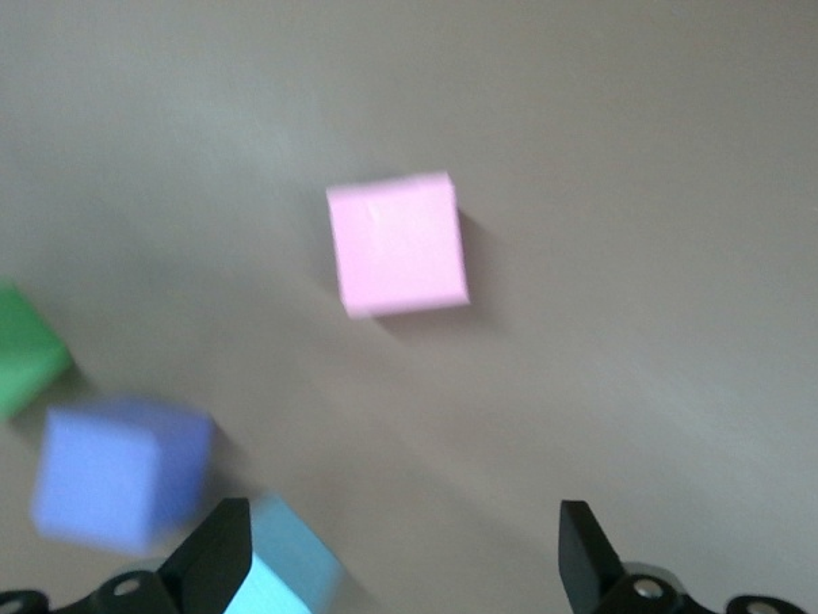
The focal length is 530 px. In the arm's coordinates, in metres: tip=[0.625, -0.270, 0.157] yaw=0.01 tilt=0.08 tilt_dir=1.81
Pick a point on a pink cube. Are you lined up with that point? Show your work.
Pink cube: at (396, 247)
Going straight down, the gripper lands at: (426, 427)
Offset right in the image: about -0.011 m
Offset up in the image: about 0.103 m
Image right, in the arm's axes = (cos(yaw), sin(yaw)) = (cos(0.01), sin(0.01)) = (1.000, 0.010)
Image up, in the arm's axes = (-sin(yaw), cos(yaw)) = (-0.010, 1.000)
Move = offset right * image right + offset up * image up = -0.011 * (1.000, 0.010) + 0.103 * (-0.010, 1.000) = (-0.012, 0.103) m
New position = tip + move = (0.625, -0.270) + (-0.012, 0.103) = (0.613, -0.167) m
Length of the move = sqrt((-0.012)^2 + 0.103^2) = 0.104 m
Lined up (within 0.02 m)? 0.104 >= 0.02, so no
